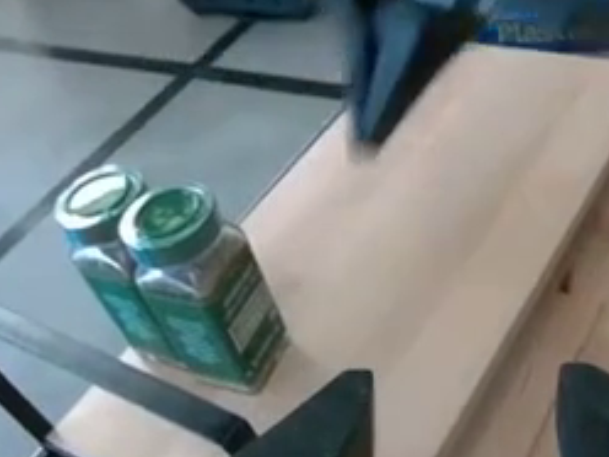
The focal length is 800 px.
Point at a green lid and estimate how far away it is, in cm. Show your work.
Location: (170, 224)
Opposite edges: (121, 238), (216, 214)
Span in pixels = sqrt((216 - 121)^2 + (238 - 214)^2) = 98 px
True span: about 4.3 cm
Depth = focal length * true span / span in pixels = 800 * 4.3 / 98 = 35.1 cm
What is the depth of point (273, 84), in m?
2.393
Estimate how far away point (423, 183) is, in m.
0.504
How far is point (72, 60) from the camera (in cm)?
280.4
